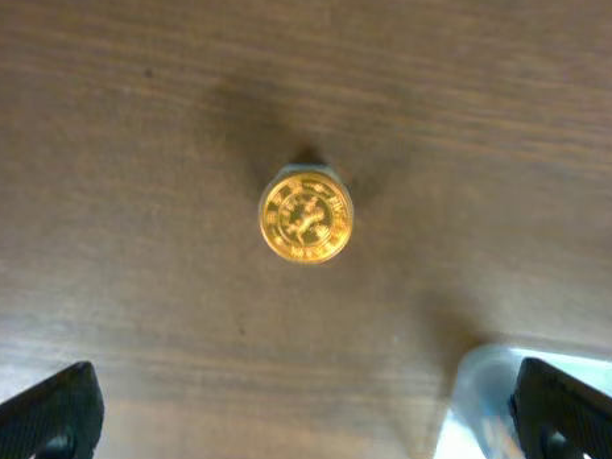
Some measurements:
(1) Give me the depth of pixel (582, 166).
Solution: Roughly 0.226 m.
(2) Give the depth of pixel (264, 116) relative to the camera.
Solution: Depth: 0.224 m.
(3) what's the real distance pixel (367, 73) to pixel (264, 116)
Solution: About 0.057 m, straight-line.
